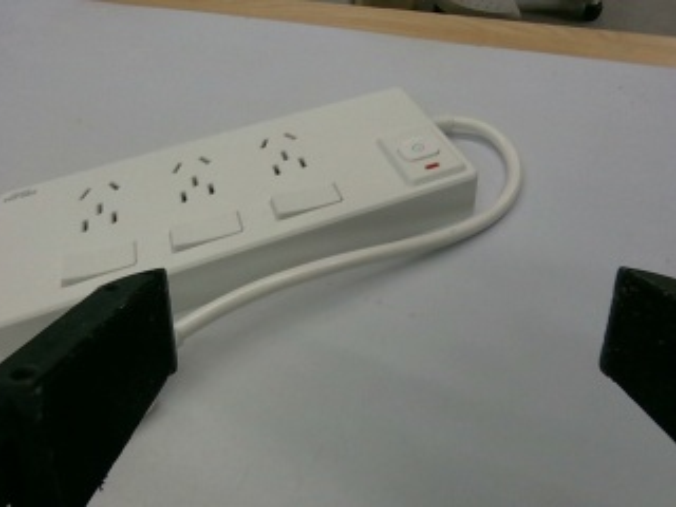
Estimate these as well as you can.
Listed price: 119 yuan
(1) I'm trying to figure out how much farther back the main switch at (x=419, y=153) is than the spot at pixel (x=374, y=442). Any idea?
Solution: Roughly 58 mm
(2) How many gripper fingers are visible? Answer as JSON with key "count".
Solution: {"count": 2}
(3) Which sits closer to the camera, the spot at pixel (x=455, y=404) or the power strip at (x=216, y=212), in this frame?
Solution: The spot at pixel (x=455, y=404)
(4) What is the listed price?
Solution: 119 yuan
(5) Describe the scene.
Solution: A white power strip with sockets and switches lies on a pale, smooth surface, with its cord curving around one end. Two dark gripper fingers reach in from the left and right edges. A wood-coloured edge runs along the top of the view.
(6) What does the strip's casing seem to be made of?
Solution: White plastic
